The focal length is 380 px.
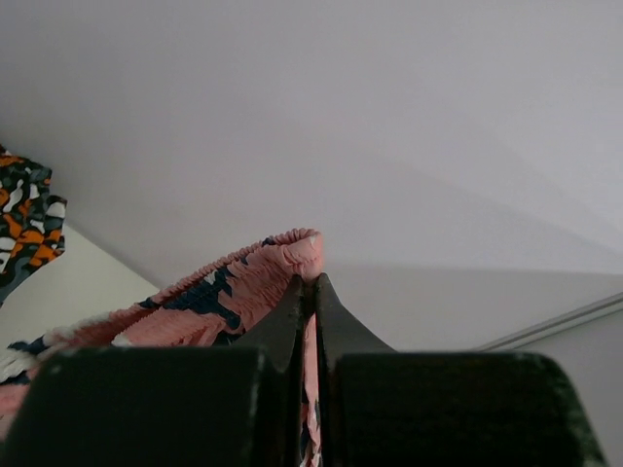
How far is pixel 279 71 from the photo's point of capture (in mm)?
529

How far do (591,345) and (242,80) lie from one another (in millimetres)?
897

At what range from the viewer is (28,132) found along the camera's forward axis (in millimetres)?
582

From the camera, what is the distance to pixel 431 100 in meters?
0.55

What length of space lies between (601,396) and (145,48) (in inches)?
40.90

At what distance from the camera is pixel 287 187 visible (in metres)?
0.65

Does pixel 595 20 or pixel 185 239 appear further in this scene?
pixel 185 239

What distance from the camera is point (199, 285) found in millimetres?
186

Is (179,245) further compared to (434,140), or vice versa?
(179,245)

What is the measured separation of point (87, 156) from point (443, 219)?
611 mm

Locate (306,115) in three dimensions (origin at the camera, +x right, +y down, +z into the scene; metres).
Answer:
(-0.010, -0.180, 0.570)

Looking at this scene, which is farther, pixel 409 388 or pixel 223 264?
pixel 223 264

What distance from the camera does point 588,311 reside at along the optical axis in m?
0.85

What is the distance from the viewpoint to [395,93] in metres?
0.55

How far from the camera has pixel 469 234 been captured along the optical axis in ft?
2.37

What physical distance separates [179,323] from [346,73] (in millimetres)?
447

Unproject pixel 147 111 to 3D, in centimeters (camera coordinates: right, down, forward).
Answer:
(-24.3, -18.4, 56.4)
